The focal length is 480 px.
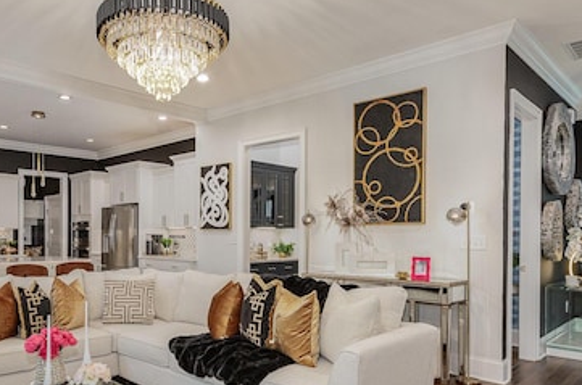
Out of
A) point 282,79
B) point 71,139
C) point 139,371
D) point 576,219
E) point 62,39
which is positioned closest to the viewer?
point 139,371

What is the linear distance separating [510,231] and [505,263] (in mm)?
277

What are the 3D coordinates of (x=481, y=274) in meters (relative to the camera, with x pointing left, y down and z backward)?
(-1.60, 0.73, -4.31)

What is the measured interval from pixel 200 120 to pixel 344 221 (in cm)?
264

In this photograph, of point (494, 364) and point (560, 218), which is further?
point (560, 218)

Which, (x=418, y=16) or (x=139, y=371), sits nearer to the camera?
(x=139, y=371)

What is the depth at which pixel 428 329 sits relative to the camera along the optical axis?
293cm

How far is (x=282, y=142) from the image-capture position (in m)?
5.82

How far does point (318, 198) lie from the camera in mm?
5288

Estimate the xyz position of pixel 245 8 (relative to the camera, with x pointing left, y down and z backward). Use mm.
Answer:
(364, -1373, -3751)

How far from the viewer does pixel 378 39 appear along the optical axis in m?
4.46

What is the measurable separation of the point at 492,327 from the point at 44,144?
7621mm

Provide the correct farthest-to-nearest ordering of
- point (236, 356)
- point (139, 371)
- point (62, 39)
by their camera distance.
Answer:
point (62, 39) > point (139, 371) > point (236, 356)

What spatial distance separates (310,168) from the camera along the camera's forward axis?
5382 millimetres

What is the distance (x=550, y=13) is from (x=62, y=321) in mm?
4447

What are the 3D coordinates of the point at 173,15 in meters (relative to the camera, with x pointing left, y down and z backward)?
(0.65, -0.95, -2.61)

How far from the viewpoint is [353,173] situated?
5.07 m

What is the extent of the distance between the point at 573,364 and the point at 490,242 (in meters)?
1.69

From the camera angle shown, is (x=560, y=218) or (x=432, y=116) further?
(x=560, y=218)

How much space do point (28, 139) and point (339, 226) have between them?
19.2ft

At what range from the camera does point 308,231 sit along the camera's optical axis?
17.4 ft

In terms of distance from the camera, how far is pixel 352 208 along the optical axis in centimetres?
494

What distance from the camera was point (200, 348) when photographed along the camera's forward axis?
9.79 ft
